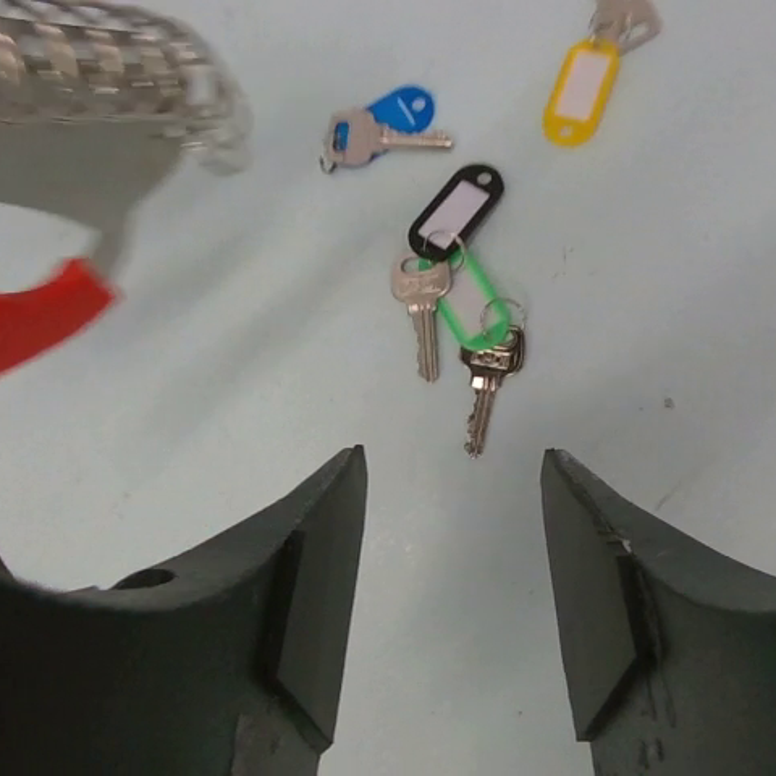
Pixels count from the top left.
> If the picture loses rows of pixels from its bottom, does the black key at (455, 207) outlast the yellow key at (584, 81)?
no
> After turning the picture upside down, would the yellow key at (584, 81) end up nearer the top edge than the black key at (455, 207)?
no
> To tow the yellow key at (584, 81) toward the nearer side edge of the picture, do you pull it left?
no
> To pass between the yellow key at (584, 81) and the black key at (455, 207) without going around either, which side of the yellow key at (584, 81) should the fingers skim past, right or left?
left
